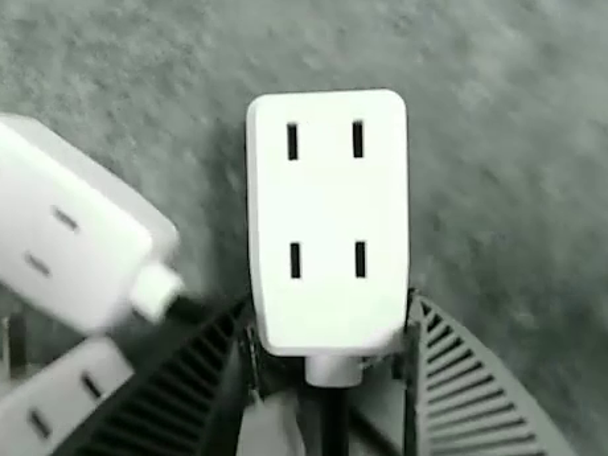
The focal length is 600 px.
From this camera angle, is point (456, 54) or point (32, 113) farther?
point (32, 113)

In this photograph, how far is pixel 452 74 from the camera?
12.2 centimetres

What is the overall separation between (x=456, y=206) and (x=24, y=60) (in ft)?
0.345

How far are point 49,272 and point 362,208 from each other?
0.065m

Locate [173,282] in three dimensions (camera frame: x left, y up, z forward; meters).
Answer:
(0.027, -0.011, 0.123)

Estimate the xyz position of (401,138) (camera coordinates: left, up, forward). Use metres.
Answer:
(-0.018, 0.016, 0.108)

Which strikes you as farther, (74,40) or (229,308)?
(74,40)

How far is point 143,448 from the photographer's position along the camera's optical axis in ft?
0.283

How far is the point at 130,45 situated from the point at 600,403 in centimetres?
12.7

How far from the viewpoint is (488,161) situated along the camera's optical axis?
0.122m

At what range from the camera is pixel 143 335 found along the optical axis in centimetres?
14.0

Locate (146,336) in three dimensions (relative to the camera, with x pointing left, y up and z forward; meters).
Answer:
(0.037, -0.025, 0.140)

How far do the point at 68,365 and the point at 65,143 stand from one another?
48 millimetres

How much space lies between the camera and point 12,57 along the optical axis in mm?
142

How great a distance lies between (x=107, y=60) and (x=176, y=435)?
0.088 m

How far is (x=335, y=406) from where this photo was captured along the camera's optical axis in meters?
0.121

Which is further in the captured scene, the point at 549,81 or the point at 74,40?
the point at 74,40

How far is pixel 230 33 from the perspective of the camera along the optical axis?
13.1cm

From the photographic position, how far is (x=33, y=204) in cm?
12.2

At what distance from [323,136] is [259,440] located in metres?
0.065

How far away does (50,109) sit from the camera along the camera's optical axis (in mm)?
141
